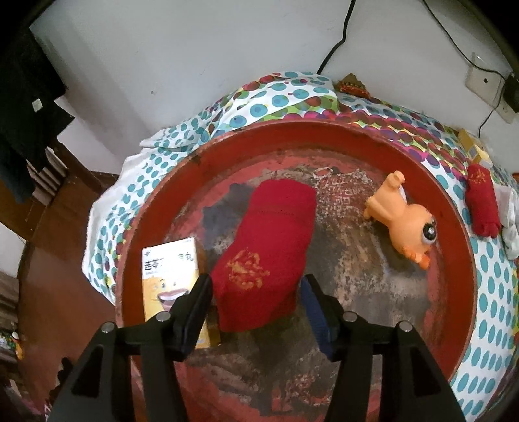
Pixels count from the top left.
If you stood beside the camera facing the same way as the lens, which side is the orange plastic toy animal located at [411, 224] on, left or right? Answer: right
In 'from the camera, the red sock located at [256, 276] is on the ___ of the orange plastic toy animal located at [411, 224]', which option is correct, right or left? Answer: left
